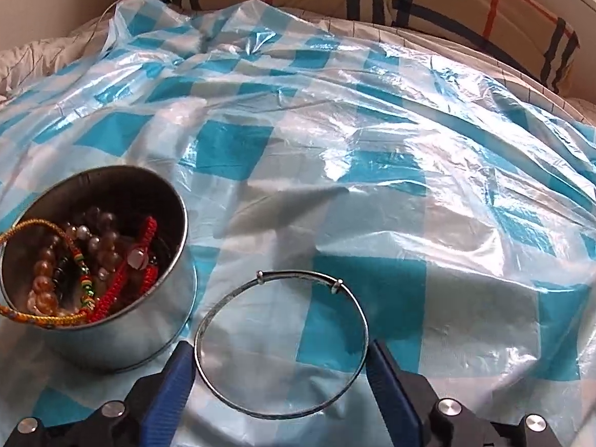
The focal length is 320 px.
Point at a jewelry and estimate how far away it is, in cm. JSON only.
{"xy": [337, 286], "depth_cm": 14.7}
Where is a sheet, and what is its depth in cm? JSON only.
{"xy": [513, 259], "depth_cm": 14.0}
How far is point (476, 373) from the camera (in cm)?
10.1
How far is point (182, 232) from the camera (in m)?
0.127
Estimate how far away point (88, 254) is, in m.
0.148
